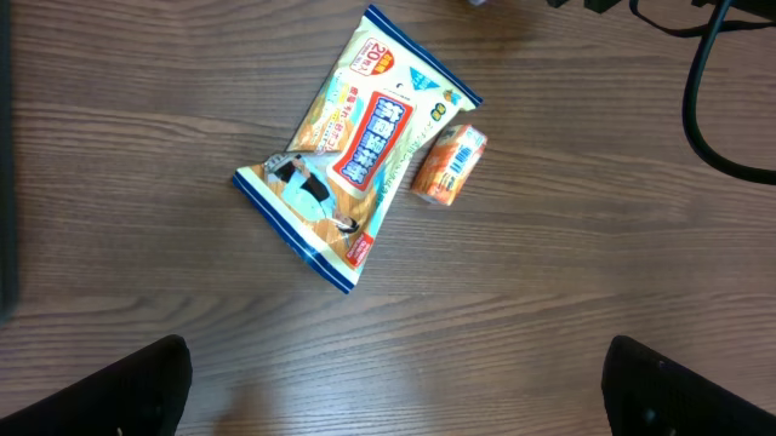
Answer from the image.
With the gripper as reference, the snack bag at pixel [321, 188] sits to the left.
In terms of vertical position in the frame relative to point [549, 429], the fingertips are further up.
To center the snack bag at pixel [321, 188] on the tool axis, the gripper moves 2.2 inches left and 2.0 inches down.
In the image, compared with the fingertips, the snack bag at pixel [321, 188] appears higher.
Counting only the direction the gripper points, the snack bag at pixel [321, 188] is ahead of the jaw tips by 9.5 inches.
